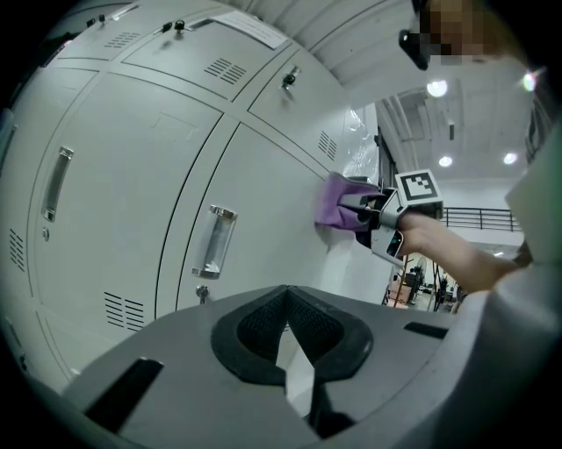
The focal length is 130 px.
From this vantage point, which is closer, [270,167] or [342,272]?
[270,167]

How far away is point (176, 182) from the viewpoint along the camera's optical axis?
0.476ft

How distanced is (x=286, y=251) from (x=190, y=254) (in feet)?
0.541

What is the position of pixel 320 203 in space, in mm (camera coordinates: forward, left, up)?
(297, -87, 45)

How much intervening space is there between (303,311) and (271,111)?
316mm

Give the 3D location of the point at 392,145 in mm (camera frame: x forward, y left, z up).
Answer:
(3407, -3747, 2712)

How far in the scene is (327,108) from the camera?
1.028 feet

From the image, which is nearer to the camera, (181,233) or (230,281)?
(181,233)

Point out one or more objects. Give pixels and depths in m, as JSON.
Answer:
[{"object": "cloth", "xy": [335, 197], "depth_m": 0.281}]

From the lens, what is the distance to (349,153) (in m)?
0.509

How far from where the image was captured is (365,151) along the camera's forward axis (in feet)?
2.000

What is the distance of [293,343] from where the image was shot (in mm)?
291

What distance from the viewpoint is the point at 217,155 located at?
0.173 meters

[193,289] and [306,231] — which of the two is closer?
[193,289]

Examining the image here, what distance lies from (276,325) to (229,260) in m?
0.134

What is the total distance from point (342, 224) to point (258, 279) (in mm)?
198

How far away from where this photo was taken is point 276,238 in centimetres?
23.9

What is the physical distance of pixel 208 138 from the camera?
16.2 cm
